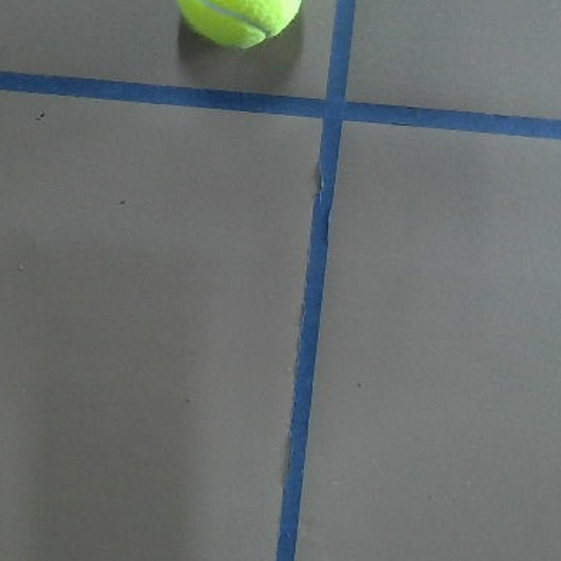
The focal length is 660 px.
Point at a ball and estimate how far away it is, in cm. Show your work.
Pixel: (239, 9)
Edge pixels: (180, 9), (299, 9)
Size in the image = 299 - 180 = 119 px
Physical size ≈ 5.7 cm
Depth = focal length × physical size / size in the image = 660 × 5.7 / 119 = 31.6 cm
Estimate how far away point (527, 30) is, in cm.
34.9
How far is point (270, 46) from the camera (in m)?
0.357
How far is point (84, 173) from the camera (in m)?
0.364
